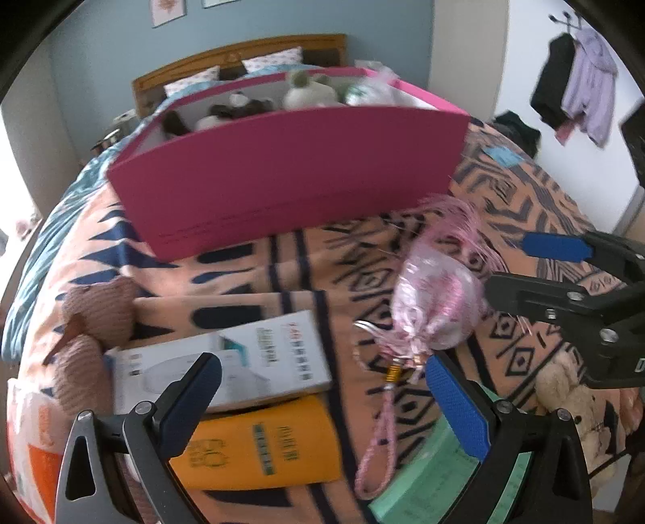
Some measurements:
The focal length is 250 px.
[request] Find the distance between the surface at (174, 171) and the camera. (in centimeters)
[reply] About 13.3 cm
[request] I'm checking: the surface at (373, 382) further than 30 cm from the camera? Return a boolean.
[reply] False
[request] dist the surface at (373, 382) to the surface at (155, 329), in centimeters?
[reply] About 16.3 cm
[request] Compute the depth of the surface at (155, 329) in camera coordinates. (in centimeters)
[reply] About 15.7 cm
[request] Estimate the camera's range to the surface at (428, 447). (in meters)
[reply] About 0.097 m
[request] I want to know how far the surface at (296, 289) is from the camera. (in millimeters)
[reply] About 174 mm
